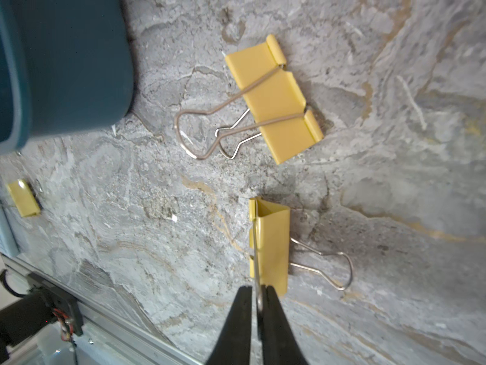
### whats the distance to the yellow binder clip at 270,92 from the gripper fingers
8.8 centimeters

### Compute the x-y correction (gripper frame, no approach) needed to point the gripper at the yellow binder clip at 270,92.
right: 0.5 centimeters / up: 8.0 centimeters

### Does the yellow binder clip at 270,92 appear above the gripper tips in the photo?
yes

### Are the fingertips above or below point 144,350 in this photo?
above

